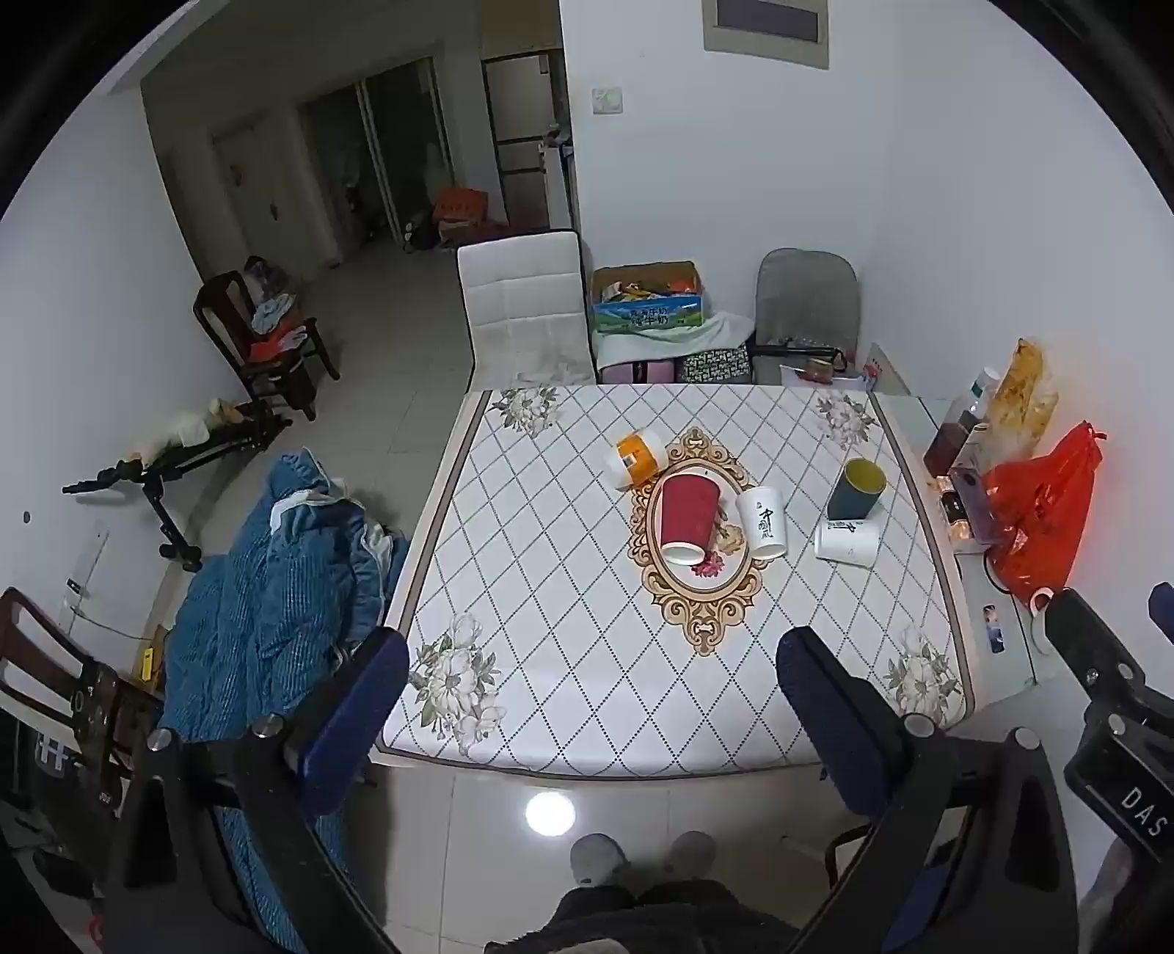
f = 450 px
Compare the depth of the red paper cup at pixel (690, 494) and the blue quilt at pixel (266, 614); which is closer to the camera?

Of the red paper cup at pixel (690, 494) and the blue quilt at pixel (266, 614), the shallower in depth is the red paper cup.

distance from camera to the white cup at pixel (760, 505) (millimetres)?

Relative to the camera, the white cup at pixel (760, 505) sits at a depth of 623mm.

Tell me the width of the red paper cup at pixel (690, 494) in the real world. In millimetres, please.

The real width of the red paper cup at pixel (690, 494) is roughly 77mm.

Need the white cup at pixel (760, 505)'s length. In millimetres, please.

Physically, the white cup at pixel (760, 505) is about 107mm in length.

How long is the red paper cup at pixel (690, 494) in reality (millimetres)?

The actual length of the red paper cup at pixel (690, 494) is close to 132mm.

